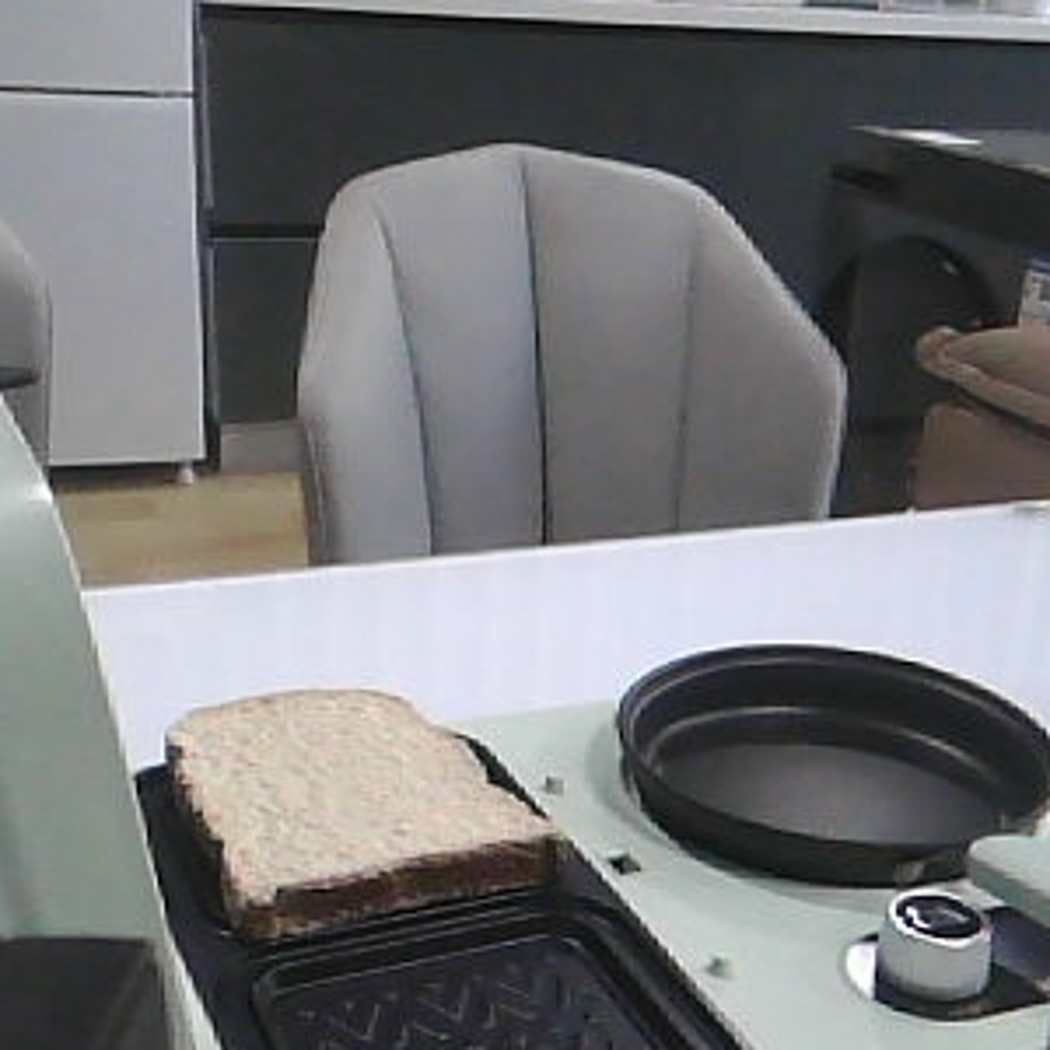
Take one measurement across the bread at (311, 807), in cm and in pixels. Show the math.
Physical size: about 9.9 cm
Endpoints: (201, 831), (485, 770)
Size in pixels = sqrt((485 - 201)^2 + (831 - 770)^2) = 290 px
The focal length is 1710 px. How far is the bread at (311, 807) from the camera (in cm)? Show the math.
Distance from the camera = focal length * physical size / size in pixels = 1710 * 9.9 / 290 = 58.4 cm
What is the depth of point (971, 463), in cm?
200.7
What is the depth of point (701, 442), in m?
1.516
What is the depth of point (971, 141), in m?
2.421
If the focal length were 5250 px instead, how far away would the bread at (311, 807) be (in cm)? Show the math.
Distance from the camera = focal length * physical size / size in pixels = 5250 * 9.9 / 290 = 179.2 cm
